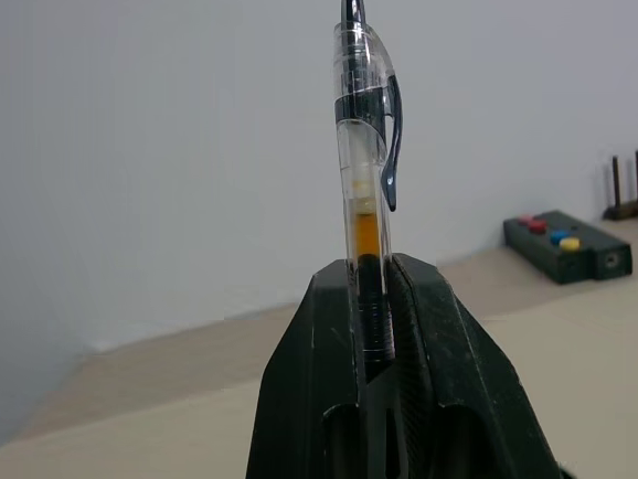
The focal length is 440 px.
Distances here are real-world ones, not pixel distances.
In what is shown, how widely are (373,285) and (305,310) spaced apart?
1.9 centimetres

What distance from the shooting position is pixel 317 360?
65 mm

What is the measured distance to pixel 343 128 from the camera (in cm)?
10.5

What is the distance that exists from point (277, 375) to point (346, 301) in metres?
0.020

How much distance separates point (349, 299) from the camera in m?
0.080

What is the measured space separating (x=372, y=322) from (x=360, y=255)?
0.015 m

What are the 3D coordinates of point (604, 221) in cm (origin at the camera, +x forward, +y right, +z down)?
(64.4, 43.5, -2.8)

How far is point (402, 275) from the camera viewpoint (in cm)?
8.5

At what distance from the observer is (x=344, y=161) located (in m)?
0.103

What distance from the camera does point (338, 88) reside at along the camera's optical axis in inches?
4.27

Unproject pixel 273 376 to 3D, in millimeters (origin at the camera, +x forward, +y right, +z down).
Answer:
(66, -7, 21)

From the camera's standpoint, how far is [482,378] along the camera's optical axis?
0.062 meters

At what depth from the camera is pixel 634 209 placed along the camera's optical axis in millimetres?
620

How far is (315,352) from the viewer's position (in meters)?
0.066

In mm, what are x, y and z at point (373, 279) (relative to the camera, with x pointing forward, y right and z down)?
(91, 12, 8)
